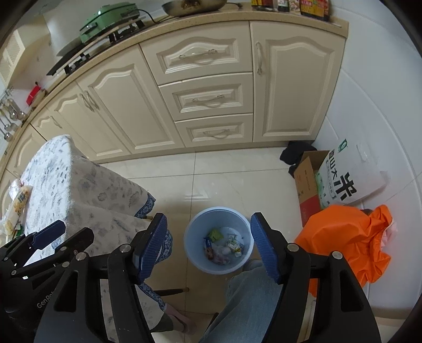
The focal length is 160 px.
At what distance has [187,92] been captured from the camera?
645 millimetres

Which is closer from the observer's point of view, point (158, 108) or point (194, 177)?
point (158, 108)

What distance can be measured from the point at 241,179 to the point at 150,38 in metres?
0.822

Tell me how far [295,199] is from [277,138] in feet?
1.178

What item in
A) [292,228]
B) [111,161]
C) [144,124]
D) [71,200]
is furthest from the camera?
[111,161]

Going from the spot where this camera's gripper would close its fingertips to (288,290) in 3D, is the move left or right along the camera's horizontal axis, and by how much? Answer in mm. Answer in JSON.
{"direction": "right", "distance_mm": 31}

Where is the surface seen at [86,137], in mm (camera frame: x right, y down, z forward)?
(-835, -252, 881)

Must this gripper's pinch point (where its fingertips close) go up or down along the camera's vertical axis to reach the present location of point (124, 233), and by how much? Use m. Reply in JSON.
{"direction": "down", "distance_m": 0.066}

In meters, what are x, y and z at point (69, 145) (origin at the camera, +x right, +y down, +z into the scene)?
(-0.284, -0.059, 0.243)

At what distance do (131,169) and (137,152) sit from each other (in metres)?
0.147

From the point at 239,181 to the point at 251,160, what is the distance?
0.522 feet

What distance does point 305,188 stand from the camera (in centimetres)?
69.1

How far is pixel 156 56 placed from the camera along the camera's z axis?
18.89 inches

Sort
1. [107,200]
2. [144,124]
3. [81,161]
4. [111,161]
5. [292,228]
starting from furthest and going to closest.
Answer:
[111,161]
[144,124]
[292,228]
[107,200]
[81,161]

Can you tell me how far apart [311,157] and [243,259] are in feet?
1.833

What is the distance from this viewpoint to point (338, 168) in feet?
1.486

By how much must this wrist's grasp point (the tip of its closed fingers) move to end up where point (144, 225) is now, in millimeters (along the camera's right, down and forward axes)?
(-128, 69, 177)

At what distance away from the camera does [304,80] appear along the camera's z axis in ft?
1.707

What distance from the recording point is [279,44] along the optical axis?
405mm

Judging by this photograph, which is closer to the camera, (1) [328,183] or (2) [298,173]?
(1) [328,183]

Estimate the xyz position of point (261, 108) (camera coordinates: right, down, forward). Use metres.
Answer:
(0.259, -0.306, 0.699)

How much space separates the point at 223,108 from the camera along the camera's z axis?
2.349 ft

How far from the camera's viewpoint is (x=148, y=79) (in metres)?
0.575

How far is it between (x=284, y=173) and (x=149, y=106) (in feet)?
2.668

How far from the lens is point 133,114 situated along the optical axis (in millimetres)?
752

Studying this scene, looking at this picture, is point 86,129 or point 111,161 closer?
point 86,129

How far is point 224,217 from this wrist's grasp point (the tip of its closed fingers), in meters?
0.536
